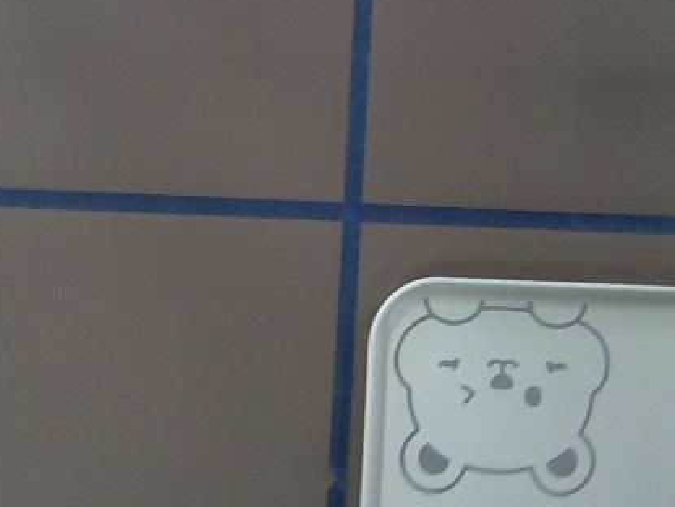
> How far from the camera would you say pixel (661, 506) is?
15.9 inches
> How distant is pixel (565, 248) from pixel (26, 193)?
11.1 inches
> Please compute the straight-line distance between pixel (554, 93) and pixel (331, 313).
6.6 inches
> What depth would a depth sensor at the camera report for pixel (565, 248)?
15.8 inches
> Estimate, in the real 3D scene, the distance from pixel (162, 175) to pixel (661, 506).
12.3 inches
